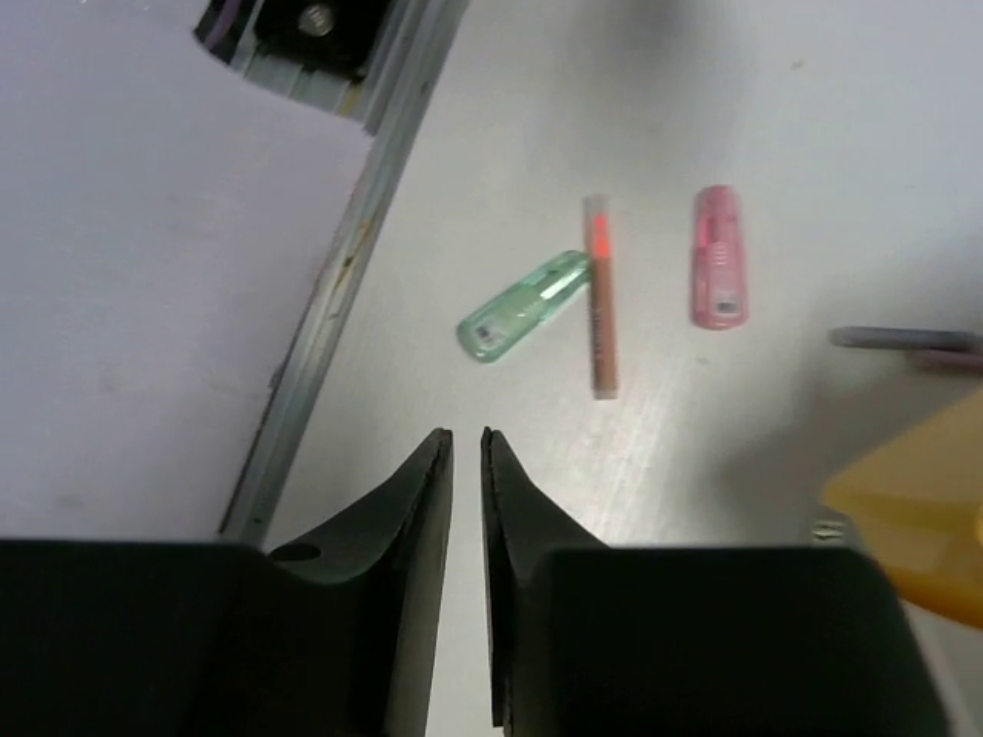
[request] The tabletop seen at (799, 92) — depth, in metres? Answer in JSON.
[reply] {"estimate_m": 0.372}
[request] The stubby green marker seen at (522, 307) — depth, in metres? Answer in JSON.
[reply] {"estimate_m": 0.344}
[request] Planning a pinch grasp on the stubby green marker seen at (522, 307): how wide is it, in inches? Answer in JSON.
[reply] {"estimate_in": 1.1}
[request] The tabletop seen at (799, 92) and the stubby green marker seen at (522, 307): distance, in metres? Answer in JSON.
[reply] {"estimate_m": 0.224}
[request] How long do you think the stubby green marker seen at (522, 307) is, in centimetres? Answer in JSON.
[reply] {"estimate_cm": 8.9}
